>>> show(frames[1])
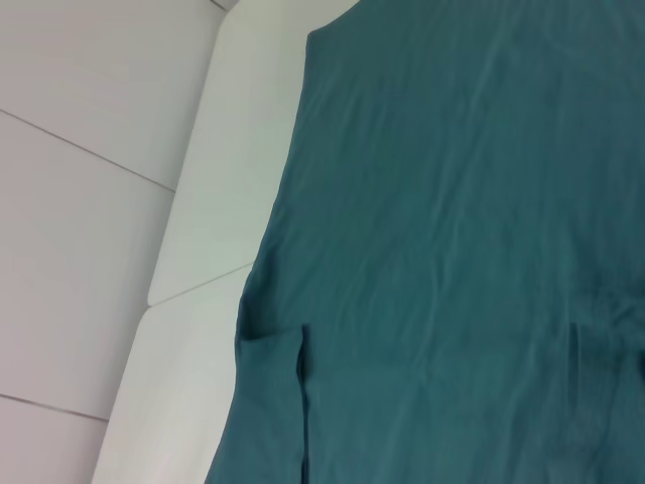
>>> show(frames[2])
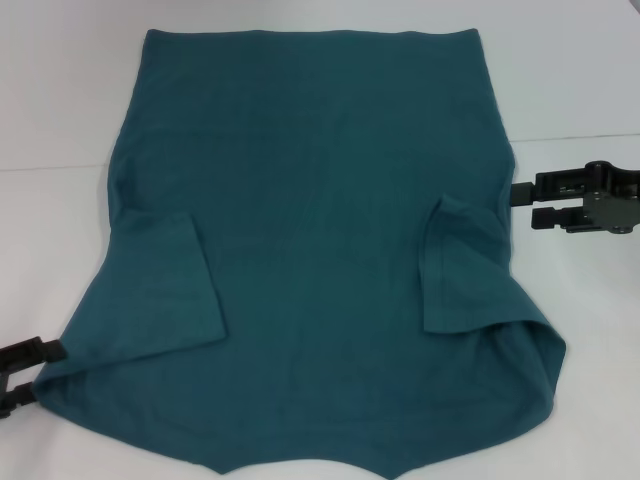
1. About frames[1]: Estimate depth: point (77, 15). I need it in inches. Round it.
Somewhere near 39 in.
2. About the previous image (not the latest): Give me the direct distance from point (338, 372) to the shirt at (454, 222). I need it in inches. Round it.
They're about 6 in apart.
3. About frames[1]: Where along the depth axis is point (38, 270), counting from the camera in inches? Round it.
Maybe 35 in.
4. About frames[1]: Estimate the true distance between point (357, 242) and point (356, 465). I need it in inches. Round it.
The distance is about 8 in.
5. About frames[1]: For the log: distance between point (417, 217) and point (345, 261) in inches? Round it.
About 3 in.
